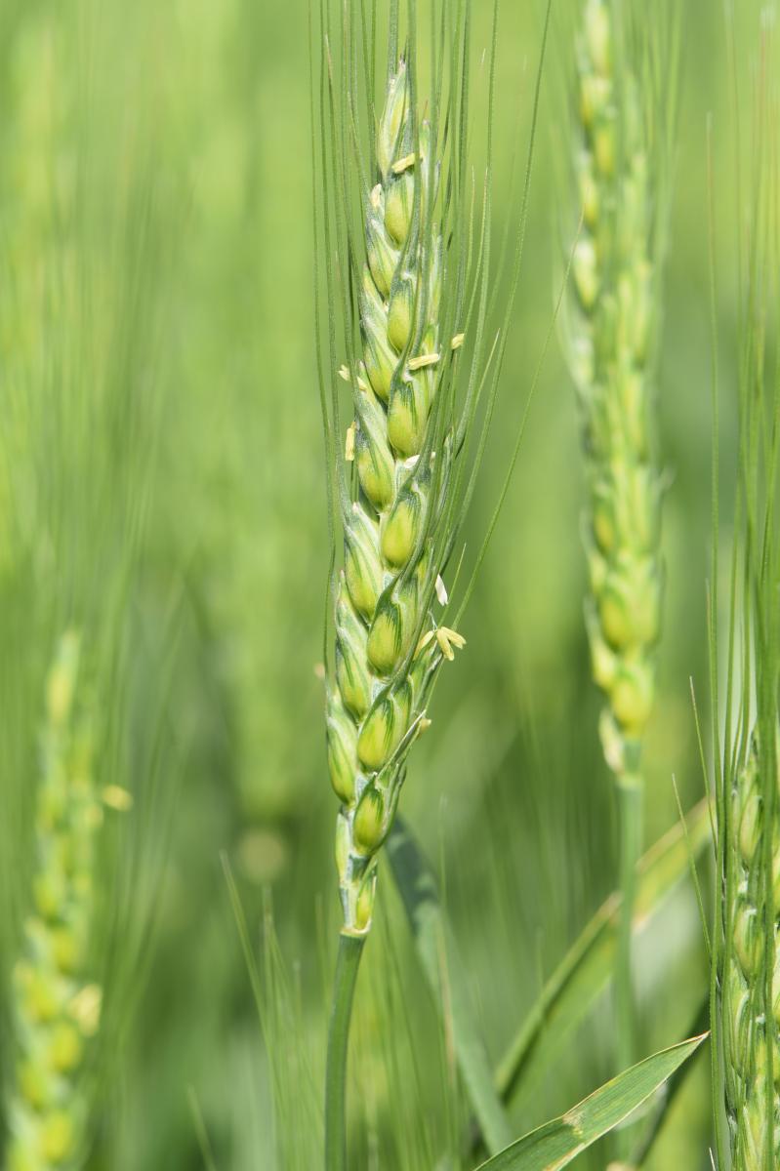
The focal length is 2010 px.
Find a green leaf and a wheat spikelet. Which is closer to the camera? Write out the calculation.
Green leaf: at (446, 982), depth ≈ 24.9 cm
Wheat spikelet: at (391, 503), depth ≈ 21.3 cm
Compare the depths: 21.3 < 24.9
Answer: wheat spikelet
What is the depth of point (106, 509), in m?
0.296
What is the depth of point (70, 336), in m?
0.301
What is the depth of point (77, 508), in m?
0.295
